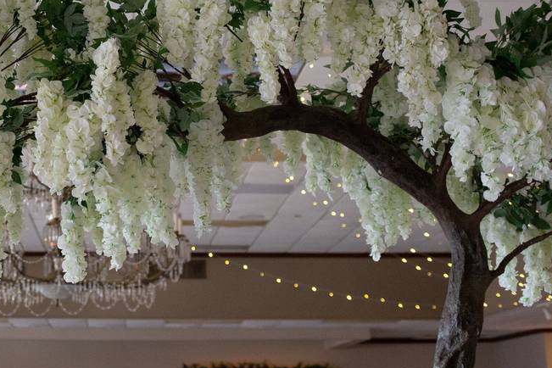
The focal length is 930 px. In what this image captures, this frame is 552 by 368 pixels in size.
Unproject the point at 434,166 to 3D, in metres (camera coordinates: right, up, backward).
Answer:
(0.59, 0.06, -3.46)

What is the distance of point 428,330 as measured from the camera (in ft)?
46.6

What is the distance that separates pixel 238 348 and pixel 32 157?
13.5 meters

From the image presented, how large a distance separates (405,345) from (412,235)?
196 inches

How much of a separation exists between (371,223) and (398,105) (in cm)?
51

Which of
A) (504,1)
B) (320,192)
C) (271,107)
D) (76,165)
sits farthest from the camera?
(320,192)

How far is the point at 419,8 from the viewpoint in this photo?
2.86m

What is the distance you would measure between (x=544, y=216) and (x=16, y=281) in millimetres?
5707

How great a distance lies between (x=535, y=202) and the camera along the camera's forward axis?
3.83m

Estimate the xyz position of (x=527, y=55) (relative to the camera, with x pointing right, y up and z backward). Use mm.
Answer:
(833, 425, -3070)

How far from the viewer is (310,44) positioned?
9.24 feet

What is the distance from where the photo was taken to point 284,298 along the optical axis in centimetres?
1280

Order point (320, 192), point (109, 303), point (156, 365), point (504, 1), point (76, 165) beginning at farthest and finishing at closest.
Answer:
point (156, 365) > point (109, 303) > point (320, 192) > point (504, 1) > point (76, 165)

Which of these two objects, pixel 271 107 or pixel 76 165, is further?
pixel 271 107

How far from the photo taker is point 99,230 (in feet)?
10.2

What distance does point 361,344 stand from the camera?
16178 mm

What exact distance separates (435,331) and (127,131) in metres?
12.4

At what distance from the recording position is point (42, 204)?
25.6 feet

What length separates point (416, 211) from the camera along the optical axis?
12.5 ft

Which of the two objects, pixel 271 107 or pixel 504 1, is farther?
pixel 504 1

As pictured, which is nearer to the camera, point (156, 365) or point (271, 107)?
point (271, 107)

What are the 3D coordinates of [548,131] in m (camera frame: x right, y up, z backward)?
(0.88, 0.17, -2.99)

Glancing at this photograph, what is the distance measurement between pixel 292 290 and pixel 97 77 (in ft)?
34.4
